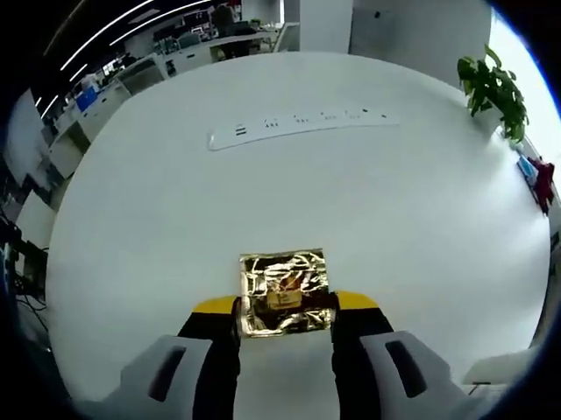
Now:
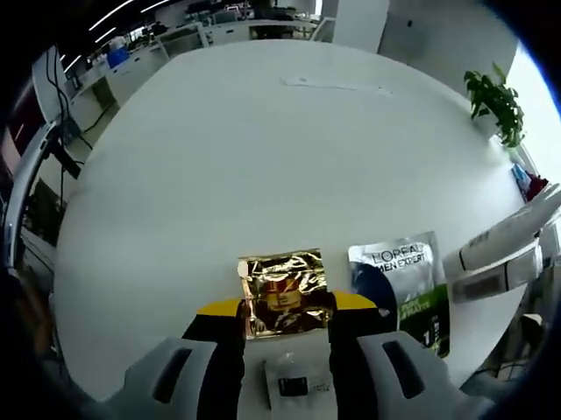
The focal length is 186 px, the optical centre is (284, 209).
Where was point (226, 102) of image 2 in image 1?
[135, 209]
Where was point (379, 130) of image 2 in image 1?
[369, 227]
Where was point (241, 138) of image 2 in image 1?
[149, 297]
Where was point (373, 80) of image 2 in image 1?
[351, 99]
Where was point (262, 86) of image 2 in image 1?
[180, 162]
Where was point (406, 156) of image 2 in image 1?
[412, 271]
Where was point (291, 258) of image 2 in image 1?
moved
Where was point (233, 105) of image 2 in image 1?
[141, 216]
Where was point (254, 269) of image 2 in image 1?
moved
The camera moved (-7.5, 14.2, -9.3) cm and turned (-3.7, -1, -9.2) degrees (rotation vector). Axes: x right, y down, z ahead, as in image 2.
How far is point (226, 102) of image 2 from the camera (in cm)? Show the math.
Same point in image 1: (135, 209)
Lens distortion: too large to triangulate
Estimated depth: about 26.5 cm
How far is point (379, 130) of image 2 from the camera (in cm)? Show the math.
Same point in image 1: (369, 227)
Lens distortion: too large to triangulate
Estimated depth: about 24.5 cm
